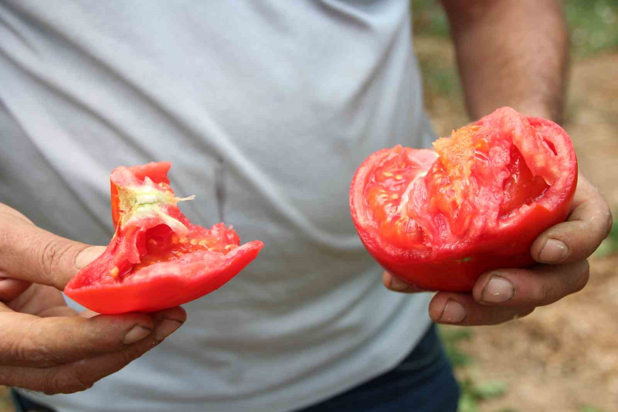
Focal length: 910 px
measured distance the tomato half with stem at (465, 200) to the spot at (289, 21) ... 14 cm
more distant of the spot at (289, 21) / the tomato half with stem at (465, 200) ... the spot at (289, 21)
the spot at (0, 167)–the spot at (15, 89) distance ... 4 cm
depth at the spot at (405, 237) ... 40 cm
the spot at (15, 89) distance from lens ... 44 cm
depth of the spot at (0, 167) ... 45 cm
